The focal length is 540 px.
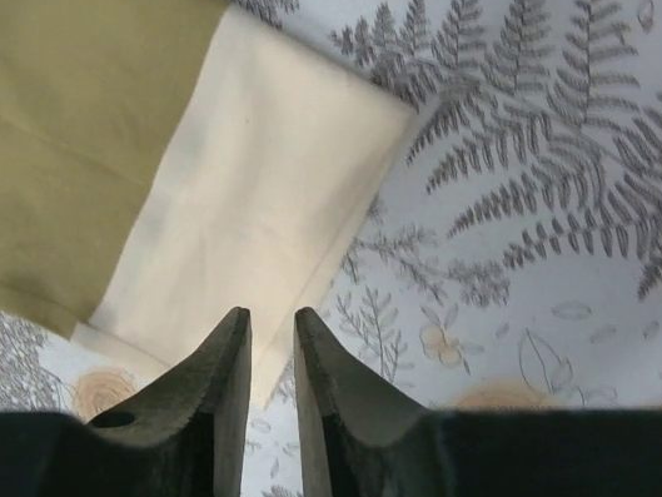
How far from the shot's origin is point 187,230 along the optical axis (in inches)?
8.63

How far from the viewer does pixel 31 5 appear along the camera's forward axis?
0.674 feet

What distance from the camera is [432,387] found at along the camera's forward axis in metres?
0.217

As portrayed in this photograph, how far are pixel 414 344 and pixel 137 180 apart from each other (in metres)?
0.130

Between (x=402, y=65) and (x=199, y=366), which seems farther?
(x=402, y=65)

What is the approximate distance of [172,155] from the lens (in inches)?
8.35

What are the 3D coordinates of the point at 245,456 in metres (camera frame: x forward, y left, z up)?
(0.240, 0.039, -0.093)

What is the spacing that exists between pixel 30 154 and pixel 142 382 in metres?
0.112

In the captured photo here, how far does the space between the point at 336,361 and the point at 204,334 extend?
0.139 metres

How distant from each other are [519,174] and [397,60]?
58 millimetres

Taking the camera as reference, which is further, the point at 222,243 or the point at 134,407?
the point at 222,243

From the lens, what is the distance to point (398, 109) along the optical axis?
19.6 cm

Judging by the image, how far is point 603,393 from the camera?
0.207 m

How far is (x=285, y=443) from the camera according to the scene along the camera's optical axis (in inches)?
9.22

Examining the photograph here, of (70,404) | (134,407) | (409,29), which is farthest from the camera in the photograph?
(70,404)

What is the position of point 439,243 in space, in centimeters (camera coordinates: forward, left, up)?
(20.4, -3.9, 0.2)

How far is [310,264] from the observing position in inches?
8.42

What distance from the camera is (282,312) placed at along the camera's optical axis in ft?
0.722

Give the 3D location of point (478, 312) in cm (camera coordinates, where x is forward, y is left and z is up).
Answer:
(20.7, -5.4, -2.4)

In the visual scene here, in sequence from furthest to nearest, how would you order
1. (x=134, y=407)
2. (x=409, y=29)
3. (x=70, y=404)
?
(x=70, y=404)
(x=409, y=29)
(x=134, y=407)

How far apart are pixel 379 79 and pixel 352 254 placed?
6.5 cm

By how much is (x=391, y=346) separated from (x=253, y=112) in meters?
0.105

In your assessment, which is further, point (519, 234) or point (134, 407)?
point (519, 234)
